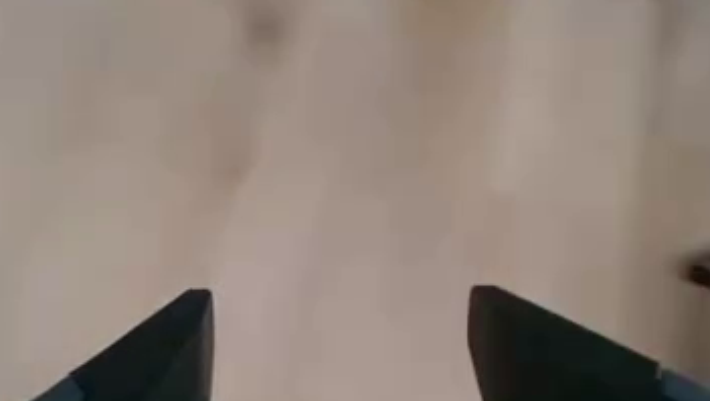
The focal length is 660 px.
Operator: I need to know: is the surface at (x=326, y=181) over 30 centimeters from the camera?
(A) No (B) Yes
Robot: (B)
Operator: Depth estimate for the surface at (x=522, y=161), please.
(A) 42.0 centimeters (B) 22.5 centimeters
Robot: (A)
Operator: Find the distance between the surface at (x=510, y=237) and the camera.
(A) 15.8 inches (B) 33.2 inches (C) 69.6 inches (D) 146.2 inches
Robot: (A)
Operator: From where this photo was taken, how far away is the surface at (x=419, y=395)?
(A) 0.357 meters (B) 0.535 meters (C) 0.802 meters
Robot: (A)
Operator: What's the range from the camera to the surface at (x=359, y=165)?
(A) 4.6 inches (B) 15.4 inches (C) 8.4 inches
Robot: (B)
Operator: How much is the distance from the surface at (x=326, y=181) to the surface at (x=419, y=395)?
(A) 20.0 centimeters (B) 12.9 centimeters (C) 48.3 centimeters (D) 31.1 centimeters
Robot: (B)
